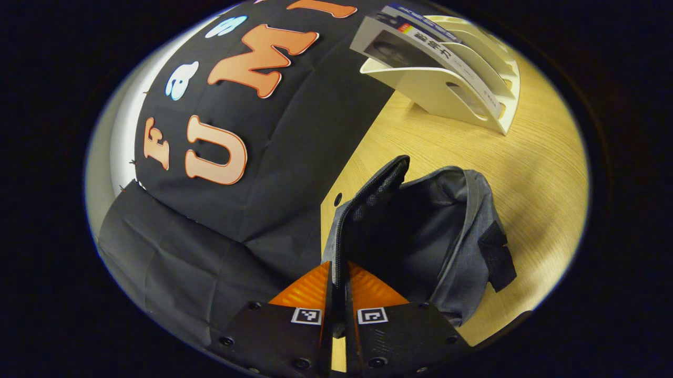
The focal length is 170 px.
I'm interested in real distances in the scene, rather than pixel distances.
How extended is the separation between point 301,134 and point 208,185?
0.375 metres

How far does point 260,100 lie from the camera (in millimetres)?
399

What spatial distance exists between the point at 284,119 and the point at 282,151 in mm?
125

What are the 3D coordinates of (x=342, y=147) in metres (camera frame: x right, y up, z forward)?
(0.029, 0.201, 0.640)

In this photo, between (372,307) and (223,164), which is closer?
(372,307)

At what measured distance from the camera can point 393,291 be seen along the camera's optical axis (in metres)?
0.086

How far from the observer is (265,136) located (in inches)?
18.47

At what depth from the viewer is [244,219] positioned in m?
0.563

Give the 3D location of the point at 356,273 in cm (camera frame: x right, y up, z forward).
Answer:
(1.6, -7.0, 11.3)

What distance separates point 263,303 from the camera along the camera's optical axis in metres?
0.064

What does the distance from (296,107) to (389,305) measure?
0.580 metres

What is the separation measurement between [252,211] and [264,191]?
0.103m

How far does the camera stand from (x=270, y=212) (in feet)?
2.026

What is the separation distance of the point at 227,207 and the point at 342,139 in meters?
0.510

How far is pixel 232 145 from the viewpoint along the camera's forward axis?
1.405 feet

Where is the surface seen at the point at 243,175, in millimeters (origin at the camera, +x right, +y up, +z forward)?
(-303, 65, 492)

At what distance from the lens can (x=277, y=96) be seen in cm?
42.0

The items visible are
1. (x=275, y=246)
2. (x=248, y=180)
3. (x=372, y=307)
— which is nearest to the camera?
(x=372, y=307)

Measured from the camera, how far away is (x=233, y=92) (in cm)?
34.0

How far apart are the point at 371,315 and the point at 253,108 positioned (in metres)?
0.557

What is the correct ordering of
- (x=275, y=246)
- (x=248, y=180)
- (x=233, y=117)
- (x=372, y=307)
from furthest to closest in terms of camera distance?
(x=275, y=246)
(x=248, y=180)
(x=233, y=117)
(x=372, y=307)

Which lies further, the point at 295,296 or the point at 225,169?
the point at 225,169

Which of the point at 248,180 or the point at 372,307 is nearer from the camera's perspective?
the point at 372,307
